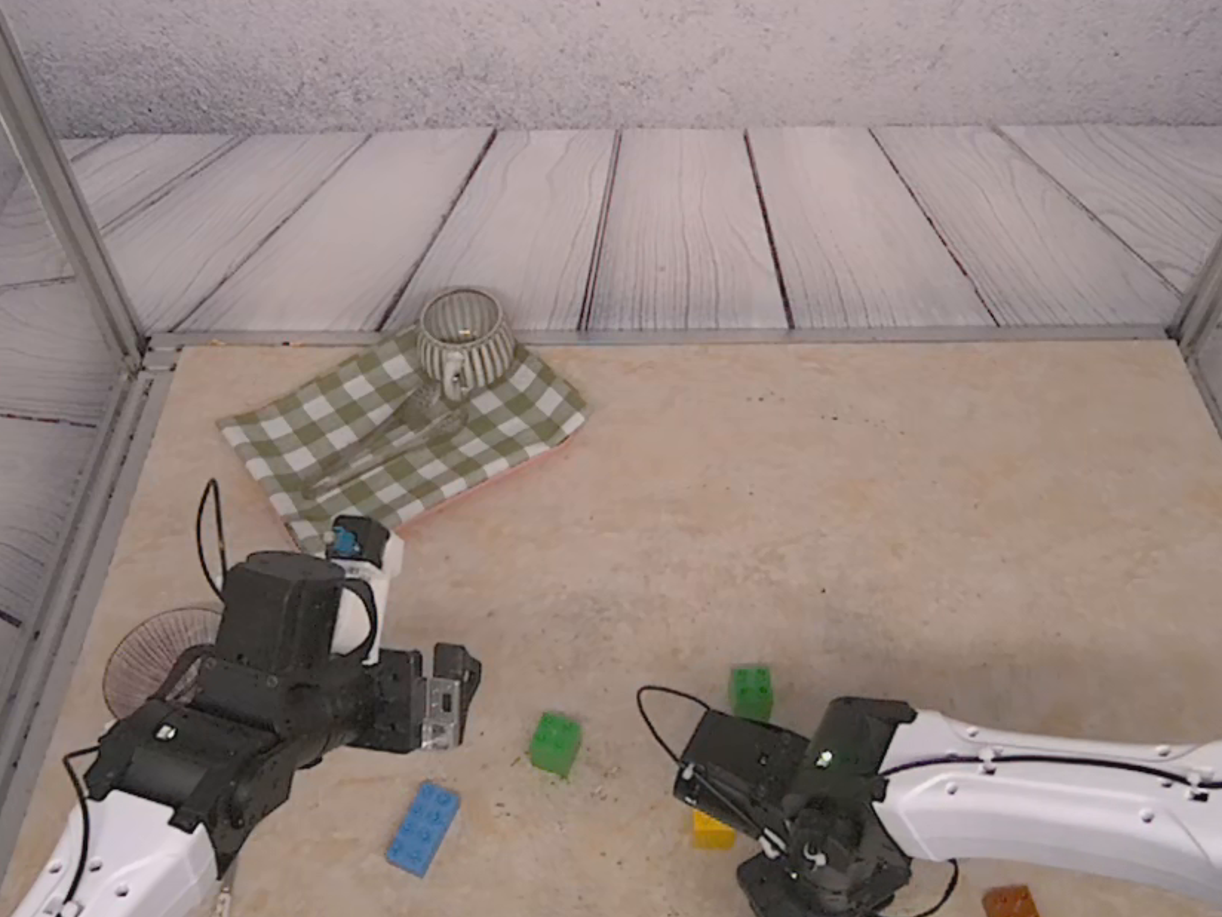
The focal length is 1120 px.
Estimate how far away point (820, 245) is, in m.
1.194
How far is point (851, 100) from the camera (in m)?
1.060
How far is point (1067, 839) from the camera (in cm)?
51.1
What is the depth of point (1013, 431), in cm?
116.1
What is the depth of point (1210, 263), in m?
1.186
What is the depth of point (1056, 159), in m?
1.111
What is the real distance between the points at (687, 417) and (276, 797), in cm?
67.5
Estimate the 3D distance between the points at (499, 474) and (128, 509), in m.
0.364
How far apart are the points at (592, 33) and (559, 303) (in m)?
0.323
